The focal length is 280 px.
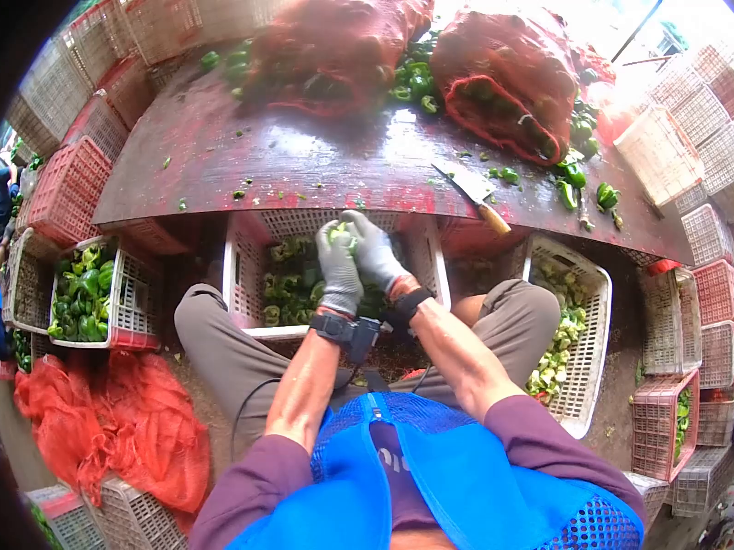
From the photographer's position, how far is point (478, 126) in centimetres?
64.4

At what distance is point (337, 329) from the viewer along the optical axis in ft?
1.305

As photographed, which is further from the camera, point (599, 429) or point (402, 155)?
point (599, 429)

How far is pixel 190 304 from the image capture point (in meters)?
0.449

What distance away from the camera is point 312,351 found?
1.248ft

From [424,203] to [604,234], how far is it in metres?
0.573

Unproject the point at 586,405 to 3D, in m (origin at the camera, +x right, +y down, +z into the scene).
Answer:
(0.612, 0.368, 0.555)

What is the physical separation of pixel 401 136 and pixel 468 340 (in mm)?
537

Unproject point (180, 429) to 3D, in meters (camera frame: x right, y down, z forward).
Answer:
(-0.637, 0.484, 0.678)

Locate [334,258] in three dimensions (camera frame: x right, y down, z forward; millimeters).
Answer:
(-49, -25, 423)

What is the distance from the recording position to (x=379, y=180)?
61.8cm

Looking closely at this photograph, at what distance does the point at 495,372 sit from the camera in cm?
31.8

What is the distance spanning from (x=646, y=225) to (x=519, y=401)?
0.992 m

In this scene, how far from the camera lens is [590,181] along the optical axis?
686 millimetres

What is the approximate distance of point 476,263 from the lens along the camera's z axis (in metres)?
0.897

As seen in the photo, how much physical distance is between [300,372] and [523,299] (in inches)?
16.15

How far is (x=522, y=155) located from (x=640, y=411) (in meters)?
1.248

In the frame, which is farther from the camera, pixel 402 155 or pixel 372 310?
pixel 372 310

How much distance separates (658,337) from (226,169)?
5.956ft

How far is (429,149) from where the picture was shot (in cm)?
65.5
